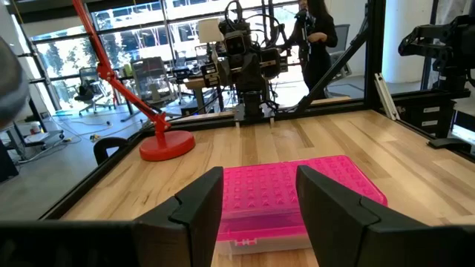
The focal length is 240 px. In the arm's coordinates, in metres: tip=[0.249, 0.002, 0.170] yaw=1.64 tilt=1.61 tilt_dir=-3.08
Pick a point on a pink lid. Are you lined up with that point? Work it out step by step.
Pink lid: at (261, 210)
Going straight down, the gripper lands: below the picture
Error right in the picture: about -0.001 m
Error up in the picture: about 0.135 m
Picture right, in the arm's axes = (cos(yaw), sin(yaw)) = (cos(1.64), sin(1.64)) = (-0.069, 0.998)
Picture up, in the arm's axes = (-sin(yaw), cos(yaw)) = (-0.998, -0.069)
Move = error right * picture right + error up * picture up = -0.001 * (-0.069, 0.998) + 0.135 * (-0.998, -0.069) = (-0.135, -0.010) m
Goal = tip + move = (0.249, 0.002) + (-0.135, -0.010) = (0.114, -0.008) m
Length of the move = sqrt((-0.135)^2 + (-0.010)^2) = 0.135 m
Lined up (within 0.02 m)? 0.135 >= 0.02, so no
